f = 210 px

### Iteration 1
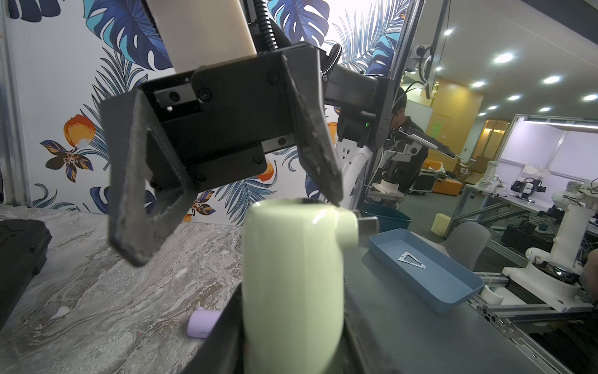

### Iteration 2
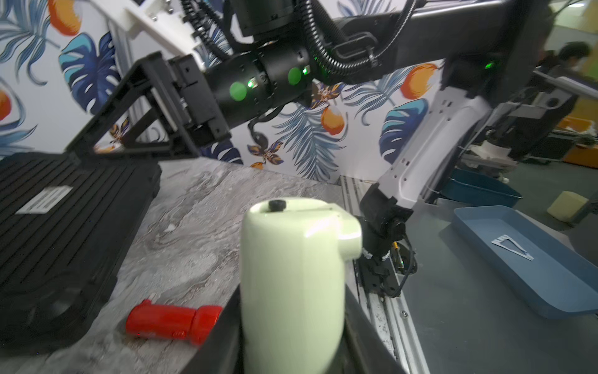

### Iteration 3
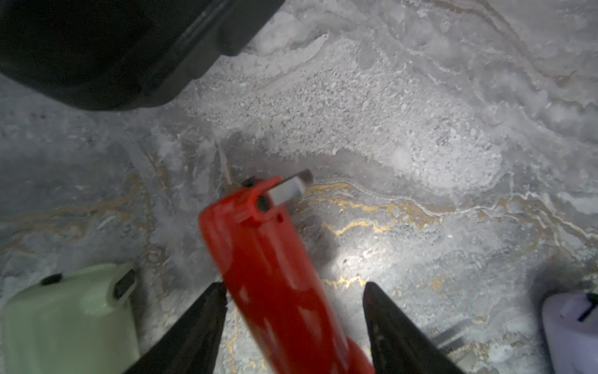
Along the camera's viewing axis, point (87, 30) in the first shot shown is 51.8 cm out.
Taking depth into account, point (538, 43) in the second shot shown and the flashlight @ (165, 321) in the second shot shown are 58.2 cm apart.
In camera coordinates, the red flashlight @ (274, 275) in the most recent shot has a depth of 7.7 cm.
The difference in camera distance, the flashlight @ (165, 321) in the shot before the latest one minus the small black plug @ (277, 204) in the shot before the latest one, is 20.6 cm.
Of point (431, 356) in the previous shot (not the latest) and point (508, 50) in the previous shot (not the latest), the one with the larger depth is point (431, 356) in the previous shot (not the latest).
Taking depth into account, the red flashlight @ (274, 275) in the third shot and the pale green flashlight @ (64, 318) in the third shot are 7.9 cm apart.
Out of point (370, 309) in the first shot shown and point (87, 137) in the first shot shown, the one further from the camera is point (87, 137) in the first shot shown.
